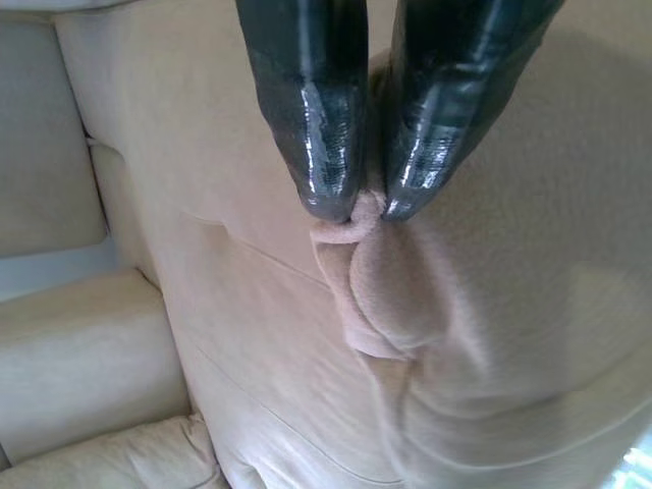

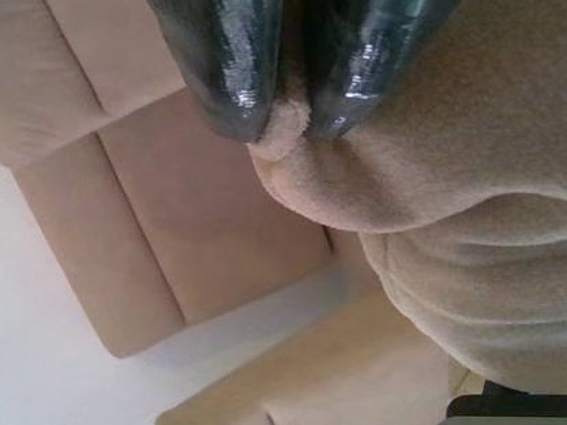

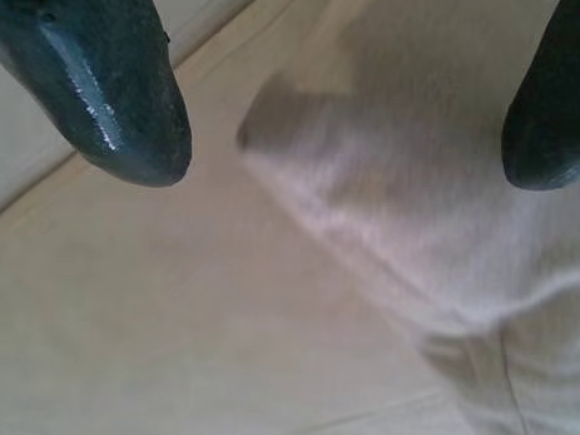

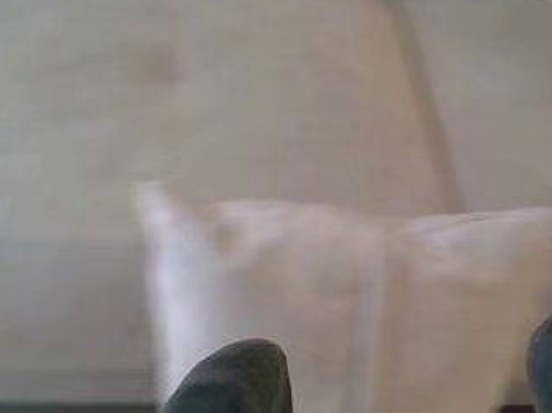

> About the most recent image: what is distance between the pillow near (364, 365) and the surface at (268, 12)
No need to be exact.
58 centimeters
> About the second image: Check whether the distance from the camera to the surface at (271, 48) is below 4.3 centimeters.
no
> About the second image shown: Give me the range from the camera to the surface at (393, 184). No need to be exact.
11 centimeters
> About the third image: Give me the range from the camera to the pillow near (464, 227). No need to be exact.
11 centimeters
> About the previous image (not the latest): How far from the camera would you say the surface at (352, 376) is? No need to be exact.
36 centimeters
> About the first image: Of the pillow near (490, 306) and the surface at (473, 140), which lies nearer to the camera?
the surface at (473, 140)
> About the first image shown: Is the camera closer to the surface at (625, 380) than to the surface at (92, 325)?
yes
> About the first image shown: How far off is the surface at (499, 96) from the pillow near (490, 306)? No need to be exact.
7 centimeters
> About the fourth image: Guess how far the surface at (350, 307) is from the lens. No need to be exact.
42 centimeters
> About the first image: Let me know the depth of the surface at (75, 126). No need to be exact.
98 centimeters
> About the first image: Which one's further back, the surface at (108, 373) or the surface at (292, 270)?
the surface at (108, 373)
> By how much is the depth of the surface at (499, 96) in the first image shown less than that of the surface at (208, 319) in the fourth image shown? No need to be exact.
37 centimeters
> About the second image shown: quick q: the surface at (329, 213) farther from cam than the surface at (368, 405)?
no
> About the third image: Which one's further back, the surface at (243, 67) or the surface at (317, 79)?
the surface at (243, 67)
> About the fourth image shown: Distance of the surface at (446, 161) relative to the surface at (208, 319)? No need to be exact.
45 centimeters
